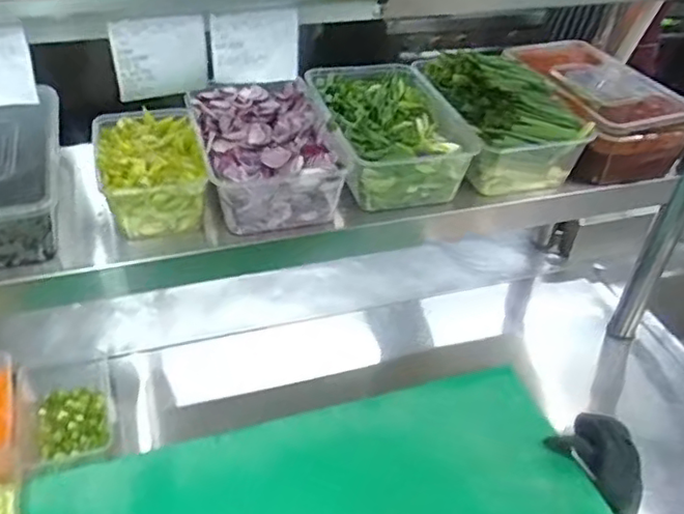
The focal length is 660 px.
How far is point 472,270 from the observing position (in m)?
1.25

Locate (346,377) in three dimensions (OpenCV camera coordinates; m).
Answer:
(0.007, 0.187, 1.027)

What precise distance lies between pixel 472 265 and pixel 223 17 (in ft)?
2.63

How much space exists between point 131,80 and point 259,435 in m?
0.50

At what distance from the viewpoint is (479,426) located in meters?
0.92

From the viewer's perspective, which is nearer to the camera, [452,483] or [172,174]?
[172,174]

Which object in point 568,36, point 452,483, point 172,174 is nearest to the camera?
point 172,174

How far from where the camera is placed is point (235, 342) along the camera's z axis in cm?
111.1

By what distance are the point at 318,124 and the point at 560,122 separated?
312mm

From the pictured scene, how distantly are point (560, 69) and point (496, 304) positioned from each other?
1.477ft

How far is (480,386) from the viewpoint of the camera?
0.97 metres

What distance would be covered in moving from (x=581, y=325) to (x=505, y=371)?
0.29 m

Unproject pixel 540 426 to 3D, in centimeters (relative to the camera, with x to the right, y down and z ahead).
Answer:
(27.5, 23.5, 91.5)

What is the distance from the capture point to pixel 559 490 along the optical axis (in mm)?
865

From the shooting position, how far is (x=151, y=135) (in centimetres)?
78.3

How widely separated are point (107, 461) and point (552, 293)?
2.624 ft

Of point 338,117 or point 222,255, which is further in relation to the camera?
point 338,117

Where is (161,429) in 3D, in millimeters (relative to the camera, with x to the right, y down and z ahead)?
(-260, 248, 951)

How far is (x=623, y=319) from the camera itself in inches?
43.03

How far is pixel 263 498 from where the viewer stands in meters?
0.84

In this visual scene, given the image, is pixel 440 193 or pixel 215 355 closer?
pixel 440 193

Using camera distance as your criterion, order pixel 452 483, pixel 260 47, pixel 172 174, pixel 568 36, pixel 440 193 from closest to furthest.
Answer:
pixel 260 47, pixel 172 174, pixel 440 193, pixel 452 483, pixel 568 36

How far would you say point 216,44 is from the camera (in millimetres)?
587
